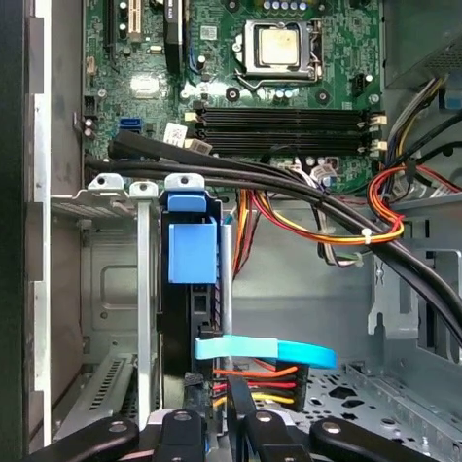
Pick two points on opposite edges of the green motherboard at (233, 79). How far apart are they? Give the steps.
Physical span ≈ 24.4 cm
Edge pixels: (84, 79), (378, 79)
Apparent span = 378 − 84 = 294 px
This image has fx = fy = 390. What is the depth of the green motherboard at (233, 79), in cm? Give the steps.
Distance = focal length × physical span / apparent span = 390 × 24.4 / 294 = 32.4 cm
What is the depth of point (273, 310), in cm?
32.7
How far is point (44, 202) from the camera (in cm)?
15.6
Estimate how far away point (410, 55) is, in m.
0.294
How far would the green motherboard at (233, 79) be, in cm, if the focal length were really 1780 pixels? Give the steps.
Distance = focal length × physical span / apparent span = 1780 × 24.4 / 294 = 147.7 cm
